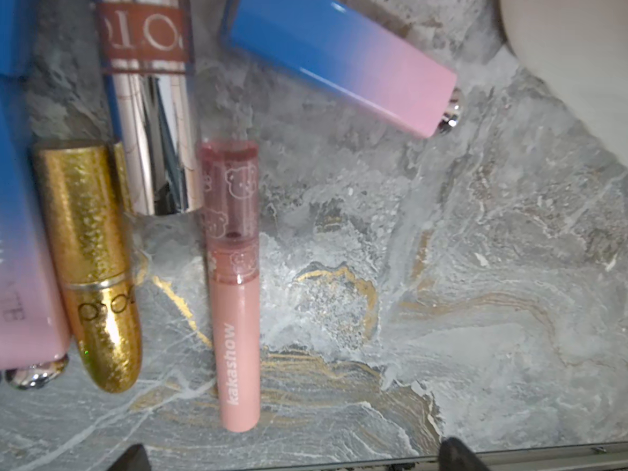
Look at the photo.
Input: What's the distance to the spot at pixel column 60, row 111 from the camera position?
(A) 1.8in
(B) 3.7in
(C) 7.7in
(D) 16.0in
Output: (B) 3.7in
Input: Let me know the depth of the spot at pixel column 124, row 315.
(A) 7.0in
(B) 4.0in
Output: (B) 4.0in
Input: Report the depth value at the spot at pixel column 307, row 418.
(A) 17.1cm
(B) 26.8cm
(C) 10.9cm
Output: (A) 17.1cm
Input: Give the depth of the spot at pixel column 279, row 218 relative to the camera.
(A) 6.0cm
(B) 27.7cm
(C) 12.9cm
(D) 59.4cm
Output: (C) 12.9cm
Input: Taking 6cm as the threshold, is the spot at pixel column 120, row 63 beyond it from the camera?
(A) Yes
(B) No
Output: (A) Yes
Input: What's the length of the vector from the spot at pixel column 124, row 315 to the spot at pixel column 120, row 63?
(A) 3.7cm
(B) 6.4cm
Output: (B) 6.4cm
